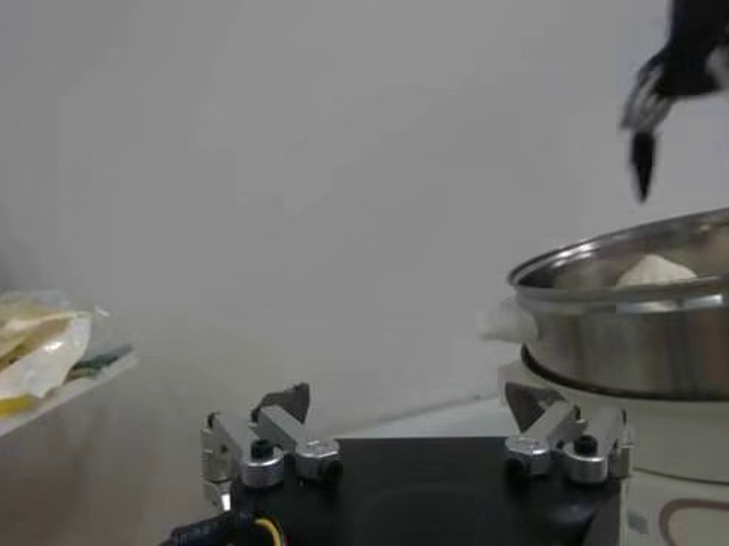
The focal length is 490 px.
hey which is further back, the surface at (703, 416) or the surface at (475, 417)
The surface at (475, 417)

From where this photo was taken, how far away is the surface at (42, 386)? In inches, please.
~19.3 inches

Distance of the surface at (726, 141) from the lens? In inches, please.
~25.6 inches

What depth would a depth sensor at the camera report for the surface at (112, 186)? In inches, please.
~28.6 inches

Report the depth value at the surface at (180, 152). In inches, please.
~28.1 inches

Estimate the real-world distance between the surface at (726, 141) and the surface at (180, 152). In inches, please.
~30.3 inches

